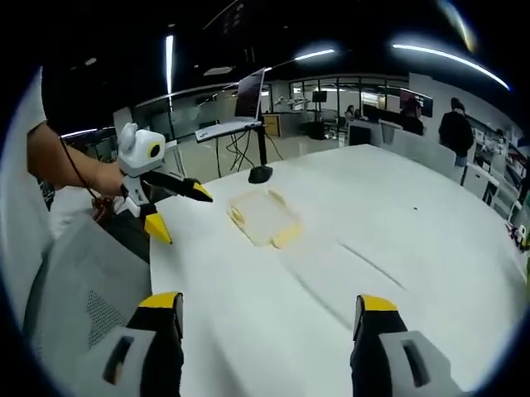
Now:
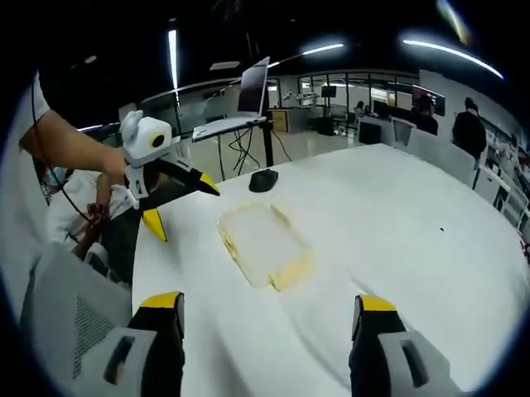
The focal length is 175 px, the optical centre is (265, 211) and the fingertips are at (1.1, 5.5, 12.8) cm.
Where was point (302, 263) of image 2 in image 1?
[296, 230]
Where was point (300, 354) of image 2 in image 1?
[297, 293]
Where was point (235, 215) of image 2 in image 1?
[239, 199]
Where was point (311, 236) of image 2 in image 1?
[304, 212]
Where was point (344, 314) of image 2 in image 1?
[335, 267]
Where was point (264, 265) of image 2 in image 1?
[265, 231]
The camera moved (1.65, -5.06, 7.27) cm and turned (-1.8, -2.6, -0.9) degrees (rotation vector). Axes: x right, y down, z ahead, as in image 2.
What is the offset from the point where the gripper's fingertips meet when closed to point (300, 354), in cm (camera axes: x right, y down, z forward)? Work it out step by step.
Match in image 1: (297, 293)
Lens distortion: too large to triangulate
Estimated depth ~ 13.9 cm
Right of the camera ~ 3.7 cm
Down from the camera ~ 15.6 cm
Offset = (right, down, depth) - fingertips = (3.7, 15.6, 13.9) - (1.1, 5.5, 12.8) = (2.6, 10.1, 1.1) cm
Would closing now pinch that exact spot? no
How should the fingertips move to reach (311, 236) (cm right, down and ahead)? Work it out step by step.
Match in image 1: (304, 212)
Lens distortion: small
With the camera's turn undone = (304, 212) rotated by (1.8, 2.6, 0.9) degrees = (312, 207)
Parallax in y = 207 - 236 = -29 px
Pixels from centre = 207 - 211 = -4 px
Depth = (focal length * move down - pixels from centre * move ahead) / parallax = (175 * (-5.06) - (-4) * 7.27) / (-29) = (-885.5 - (-29.08)) / (-29) = -856.42 / (-29) = 29.5 cm
Right of the camera ~ 8.0 cm
Down from the camera ~ 4.5 cm
Offset = (right, down, depth) - fingertips = (8.0, 4.5, 29.5) - (1.1, 5.5, 12.8) = (6.9, -1.0, 16.7) cm
Would closing now pinch that exact spot? no
